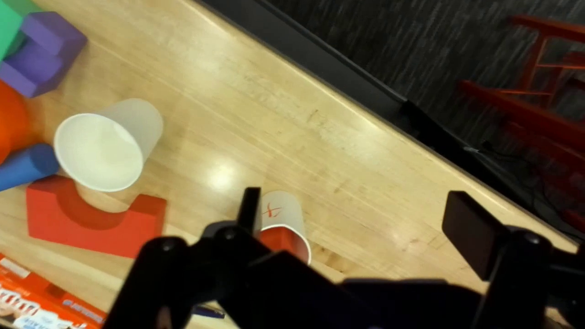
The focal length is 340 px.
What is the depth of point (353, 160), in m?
0.407
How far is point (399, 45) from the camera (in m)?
1.322
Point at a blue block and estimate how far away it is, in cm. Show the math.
Location: (27, 165)
Edges: (20, 151), (31, 182)
Size in the image = √((31 − 20)² + (182 − 151)²) = 33 px
True size ≈ 3.6 cm
Distance = focal length × true size / size in the image = 340 × 3.6 / 33 = 37.1 cm
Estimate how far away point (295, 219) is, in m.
0.378
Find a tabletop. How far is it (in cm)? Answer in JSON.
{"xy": [361, 178], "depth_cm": 41.8}
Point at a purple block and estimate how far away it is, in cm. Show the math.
Location: (44, 53)
Edges: (16, 89), (63, 18)
Size in the image = √((63 − 16)² + (89 − 18)²) = 85 px
True size ≈ 8.5 cm
Distance = focal length × true size / size in the image = 340 × 8.5 / 85 = 34.0 cm
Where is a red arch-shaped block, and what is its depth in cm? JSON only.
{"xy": [93, 236], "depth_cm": 41.4}
